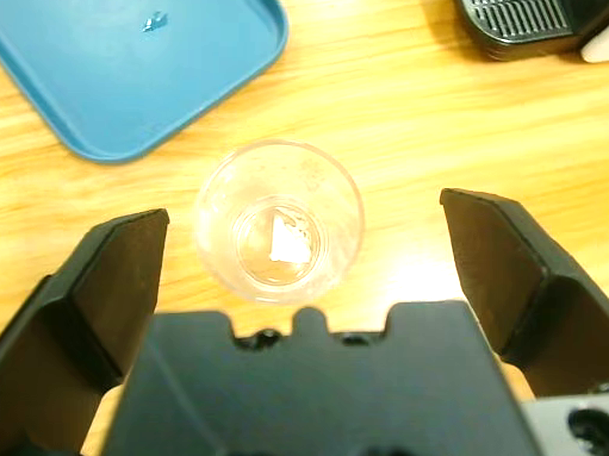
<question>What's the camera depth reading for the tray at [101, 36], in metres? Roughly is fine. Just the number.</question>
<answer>0.24</answer>
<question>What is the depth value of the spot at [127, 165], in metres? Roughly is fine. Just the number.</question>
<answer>0.23</answer>
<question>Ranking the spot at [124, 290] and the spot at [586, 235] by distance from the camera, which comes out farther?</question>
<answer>spot at [586, 235]</answer>
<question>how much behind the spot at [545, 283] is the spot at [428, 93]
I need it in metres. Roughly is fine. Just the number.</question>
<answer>0.19</answer>
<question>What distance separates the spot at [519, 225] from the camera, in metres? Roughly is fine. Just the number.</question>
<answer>0.09</answer>
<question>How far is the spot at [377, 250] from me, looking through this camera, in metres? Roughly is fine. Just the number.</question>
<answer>0.24</answer>
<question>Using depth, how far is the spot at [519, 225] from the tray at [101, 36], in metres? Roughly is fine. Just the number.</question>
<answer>0.28</answer>
